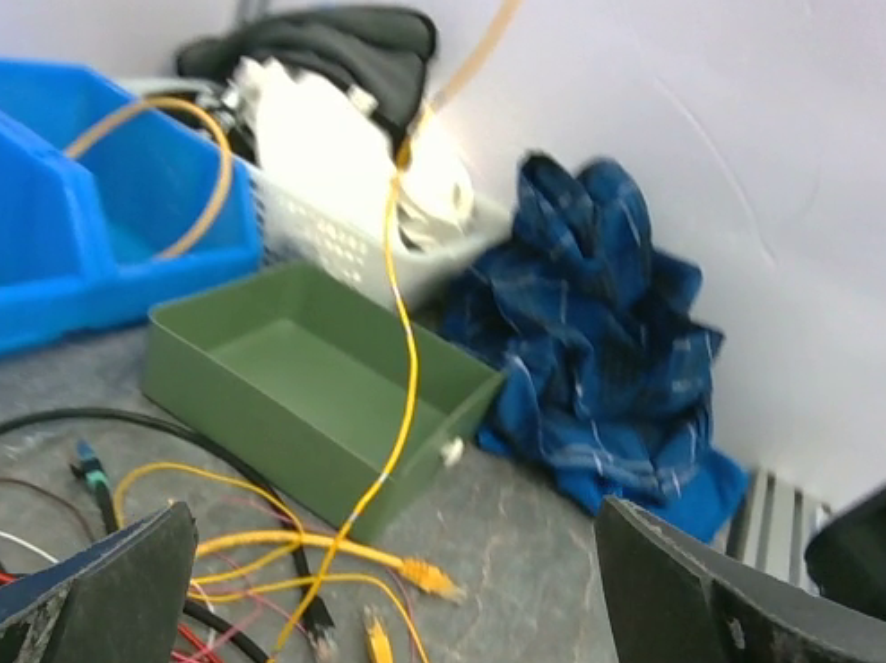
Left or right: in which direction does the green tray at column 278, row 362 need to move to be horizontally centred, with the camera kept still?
Right
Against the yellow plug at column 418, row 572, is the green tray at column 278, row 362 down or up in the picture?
Up
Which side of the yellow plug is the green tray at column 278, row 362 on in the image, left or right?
Left
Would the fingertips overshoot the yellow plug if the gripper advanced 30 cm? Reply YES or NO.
YES
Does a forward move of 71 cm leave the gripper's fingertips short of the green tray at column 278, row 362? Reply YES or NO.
NO
